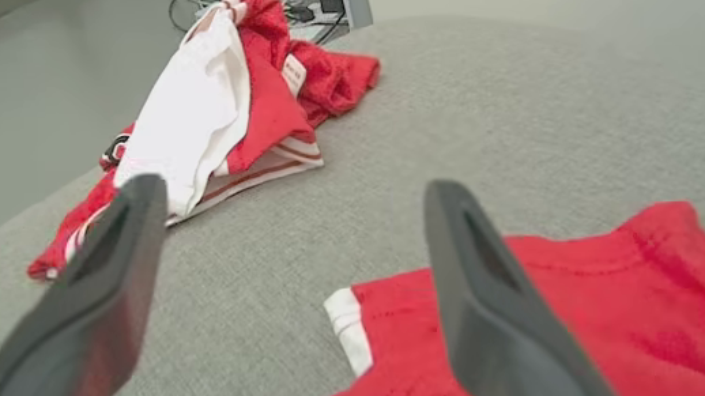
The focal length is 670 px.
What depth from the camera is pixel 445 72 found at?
1.509 ft

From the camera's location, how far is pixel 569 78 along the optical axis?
41.4cm

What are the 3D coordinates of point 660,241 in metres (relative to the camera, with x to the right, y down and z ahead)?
(0.112, 0.015, 0.253)

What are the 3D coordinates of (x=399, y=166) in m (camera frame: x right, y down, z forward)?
(0.025, -0.018, 0.364)

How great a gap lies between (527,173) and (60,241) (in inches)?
9.95

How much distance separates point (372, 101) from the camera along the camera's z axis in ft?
1.436

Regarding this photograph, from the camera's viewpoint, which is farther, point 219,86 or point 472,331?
point 219,86

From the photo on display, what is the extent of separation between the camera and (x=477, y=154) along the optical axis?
1.176 ft

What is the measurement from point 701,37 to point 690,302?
537mm

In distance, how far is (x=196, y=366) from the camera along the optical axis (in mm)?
279

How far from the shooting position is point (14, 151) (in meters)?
1.646

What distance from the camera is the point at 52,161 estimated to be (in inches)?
60.56

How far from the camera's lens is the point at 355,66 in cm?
45.3

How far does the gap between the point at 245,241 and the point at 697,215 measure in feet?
0.669

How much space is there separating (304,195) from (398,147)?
0.203 ft

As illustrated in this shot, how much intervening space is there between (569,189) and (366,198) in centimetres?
9.7

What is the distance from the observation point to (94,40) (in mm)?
2132

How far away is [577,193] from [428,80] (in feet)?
0.553

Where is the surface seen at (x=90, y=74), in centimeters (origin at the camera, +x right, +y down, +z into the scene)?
(-77.2, -36.7, 190.3)

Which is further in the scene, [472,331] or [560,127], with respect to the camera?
[560,127]
